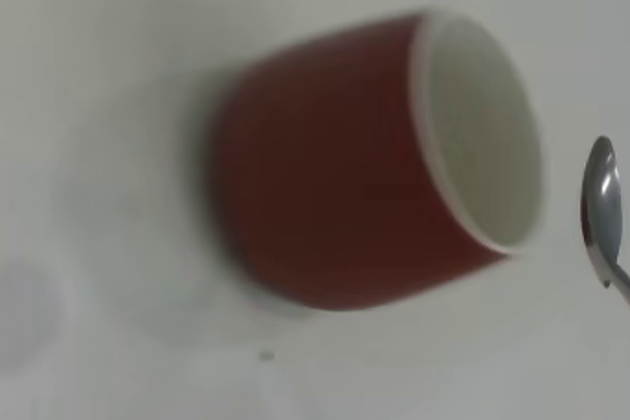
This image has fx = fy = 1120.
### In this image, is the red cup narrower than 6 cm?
no

